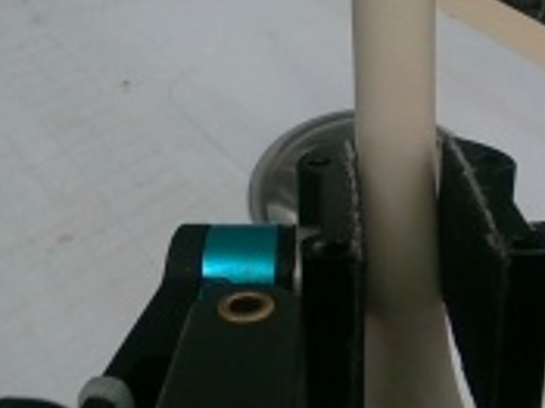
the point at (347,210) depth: 8.6 cm.
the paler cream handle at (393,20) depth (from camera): 9.2 cm.
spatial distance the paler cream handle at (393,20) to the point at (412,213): 2.9 cm.
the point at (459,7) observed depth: 55.0 cm.
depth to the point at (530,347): 7.7 cm.
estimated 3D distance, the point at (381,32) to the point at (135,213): 33.6 cm.
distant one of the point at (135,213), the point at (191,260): The point at (135,213).
